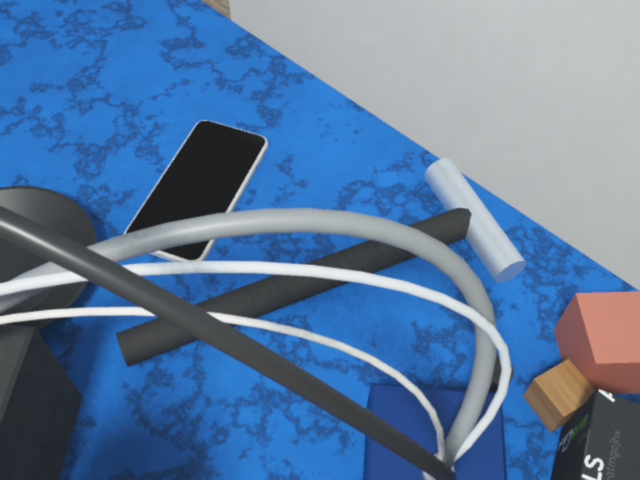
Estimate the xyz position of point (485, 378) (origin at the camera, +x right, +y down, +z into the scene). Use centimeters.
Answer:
(9.1, 7.6, 38.4)

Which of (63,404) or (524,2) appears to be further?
(524,2)

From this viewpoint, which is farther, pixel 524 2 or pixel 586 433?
pixel 524 2

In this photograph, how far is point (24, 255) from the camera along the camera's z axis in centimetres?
53.9

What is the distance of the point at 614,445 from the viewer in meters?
0.390

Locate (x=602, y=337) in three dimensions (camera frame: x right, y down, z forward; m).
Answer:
(0.183, 0.063, 0.452)

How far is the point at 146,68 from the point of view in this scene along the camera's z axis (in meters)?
0.667

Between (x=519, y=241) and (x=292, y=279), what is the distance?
7.45 inches

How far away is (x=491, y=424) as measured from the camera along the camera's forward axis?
426 millimetres

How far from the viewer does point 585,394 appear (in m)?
0.453

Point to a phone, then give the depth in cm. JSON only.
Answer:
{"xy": [201, 182], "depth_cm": 57.7}

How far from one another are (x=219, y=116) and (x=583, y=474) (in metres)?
0.420

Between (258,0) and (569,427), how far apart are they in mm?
862

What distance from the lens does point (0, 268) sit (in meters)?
0.532

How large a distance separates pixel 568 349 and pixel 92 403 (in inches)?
13.02

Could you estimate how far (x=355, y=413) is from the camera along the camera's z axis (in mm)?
233

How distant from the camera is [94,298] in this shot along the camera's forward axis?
522 mm

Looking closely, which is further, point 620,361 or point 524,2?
point 524,2
